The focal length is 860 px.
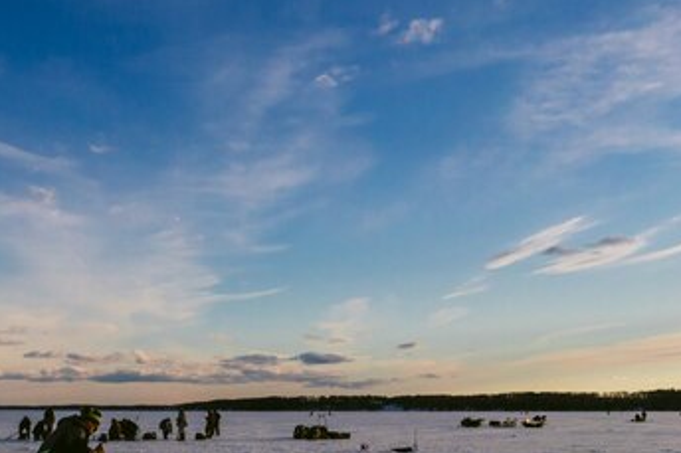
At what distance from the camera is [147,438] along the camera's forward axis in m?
37.6

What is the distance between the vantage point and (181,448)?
103 ft

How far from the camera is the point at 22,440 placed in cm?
3621

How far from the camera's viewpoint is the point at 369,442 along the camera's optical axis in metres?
38.5

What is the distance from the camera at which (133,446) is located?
33538 mm

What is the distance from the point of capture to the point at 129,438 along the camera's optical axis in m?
37.3

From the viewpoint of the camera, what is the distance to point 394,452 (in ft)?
98.5

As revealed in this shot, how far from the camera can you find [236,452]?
96.6ft

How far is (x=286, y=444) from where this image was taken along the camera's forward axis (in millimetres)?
35669

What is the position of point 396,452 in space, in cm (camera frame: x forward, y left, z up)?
(2999, -194, -792)
